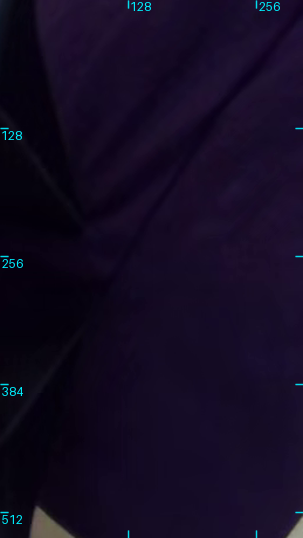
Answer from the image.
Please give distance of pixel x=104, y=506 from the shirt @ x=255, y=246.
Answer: ~9.0 centimetres
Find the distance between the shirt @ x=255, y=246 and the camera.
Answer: ~10.8 centimetres
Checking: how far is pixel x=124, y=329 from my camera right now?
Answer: ~11.3 centimetres
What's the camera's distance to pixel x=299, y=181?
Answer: ~10.6 centimetres
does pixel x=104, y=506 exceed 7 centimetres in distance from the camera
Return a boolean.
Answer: true
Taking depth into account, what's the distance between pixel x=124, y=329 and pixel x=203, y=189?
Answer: ~4.5 centimetres
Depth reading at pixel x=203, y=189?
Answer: ~11.0 centimetres
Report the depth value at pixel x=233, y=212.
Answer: ~10.9 centimetres
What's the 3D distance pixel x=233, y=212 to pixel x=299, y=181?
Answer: ~2.2 centimetres
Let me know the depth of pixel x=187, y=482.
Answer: ~10.5 centimetres
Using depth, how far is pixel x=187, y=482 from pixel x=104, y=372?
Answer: ~4.1 centimetres
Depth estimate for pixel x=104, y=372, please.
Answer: ~11.3 centimetres
